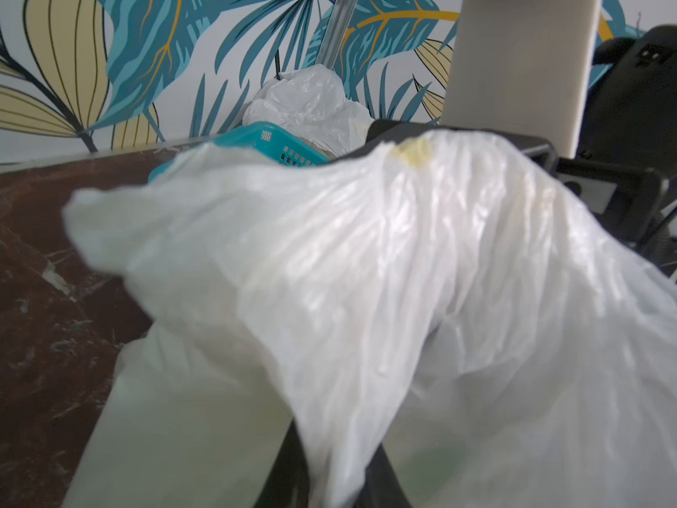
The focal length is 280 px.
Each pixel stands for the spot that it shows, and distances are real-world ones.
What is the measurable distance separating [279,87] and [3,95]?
43.3 centimetres

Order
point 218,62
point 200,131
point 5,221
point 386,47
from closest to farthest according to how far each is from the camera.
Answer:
point 5,221 → point 218,62 → point 200,131 → point 386,47

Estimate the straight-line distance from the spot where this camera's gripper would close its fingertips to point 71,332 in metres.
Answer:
0.29

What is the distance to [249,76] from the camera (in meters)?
0.59

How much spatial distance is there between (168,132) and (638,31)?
0.81 metres

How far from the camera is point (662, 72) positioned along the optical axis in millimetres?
121

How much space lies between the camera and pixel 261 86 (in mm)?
632

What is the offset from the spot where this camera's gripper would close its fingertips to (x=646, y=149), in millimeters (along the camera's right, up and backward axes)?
(130, 90, -25)

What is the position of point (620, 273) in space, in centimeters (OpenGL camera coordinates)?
(6.7, -0.4, -6.9)

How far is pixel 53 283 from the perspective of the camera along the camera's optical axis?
27.5 centimetres

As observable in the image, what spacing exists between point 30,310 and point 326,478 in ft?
1.10

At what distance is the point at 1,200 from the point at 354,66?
2.321 ft

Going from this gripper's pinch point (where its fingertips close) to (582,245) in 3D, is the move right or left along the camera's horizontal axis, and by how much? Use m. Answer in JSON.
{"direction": "right", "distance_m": 0.060}

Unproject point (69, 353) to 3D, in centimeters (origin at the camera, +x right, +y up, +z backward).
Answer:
(-24.0, -8.3, -24.7)

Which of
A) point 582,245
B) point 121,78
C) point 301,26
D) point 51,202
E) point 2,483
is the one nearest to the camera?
point 582,245

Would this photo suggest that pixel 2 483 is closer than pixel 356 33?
Yes

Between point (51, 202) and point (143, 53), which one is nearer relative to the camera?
point (51, 202)

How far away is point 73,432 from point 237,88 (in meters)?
0.58

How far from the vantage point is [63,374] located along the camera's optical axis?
0.777 feet

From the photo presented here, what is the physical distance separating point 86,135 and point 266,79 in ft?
1.21

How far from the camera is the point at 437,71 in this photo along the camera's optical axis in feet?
2.09

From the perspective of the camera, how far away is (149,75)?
427mm

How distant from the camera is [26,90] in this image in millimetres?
324

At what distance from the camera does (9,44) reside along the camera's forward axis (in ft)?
0.96

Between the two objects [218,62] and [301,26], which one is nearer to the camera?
[218,62]

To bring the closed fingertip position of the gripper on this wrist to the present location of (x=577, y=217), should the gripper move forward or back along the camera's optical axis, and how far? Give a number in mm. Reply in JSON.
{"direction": "back", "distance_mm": 27}

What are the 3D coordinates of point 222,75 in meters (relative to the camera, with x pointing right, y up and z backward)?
(-0.221, 0.319, -0.533)
